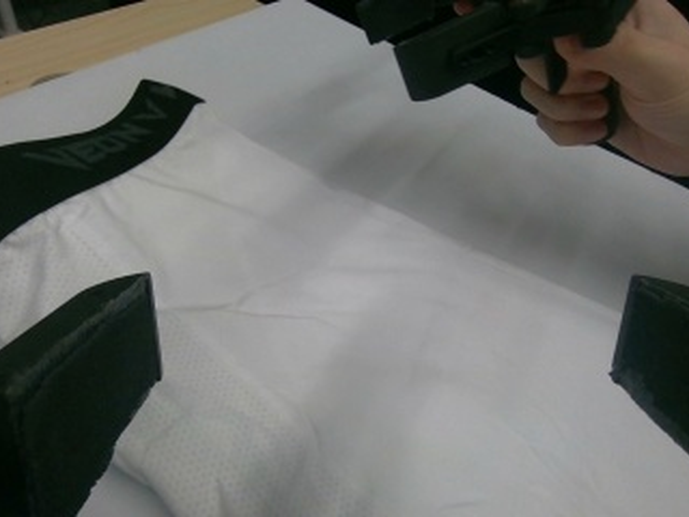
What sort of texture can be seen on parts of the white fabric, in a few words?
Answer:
Small perforated-looking dots
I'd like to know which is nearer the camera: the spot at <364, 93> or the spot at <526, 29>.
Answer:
The spot at <526, 29>
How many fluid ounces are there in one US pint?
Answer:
16 fluid ounces
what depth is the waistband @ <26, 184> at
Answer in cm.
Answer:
18.7 cm
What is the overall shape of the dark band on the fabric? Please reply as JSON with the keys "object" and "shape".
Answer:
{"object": "dark band", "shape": "curved strip"}
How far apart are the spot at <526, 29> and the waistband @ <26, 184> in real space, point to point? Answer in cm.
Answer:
20.1 cm
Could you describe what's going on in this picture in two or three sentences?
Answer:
A white piece of clothing with a dark band along one edge lies spread out on a pale surface. Two dark gripper jaws reach in from the left and right edges of the view. At the upper right, a hand holds a black device.
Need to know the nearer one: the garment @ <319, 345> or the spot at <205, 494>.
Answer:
The spot at <205, 494>
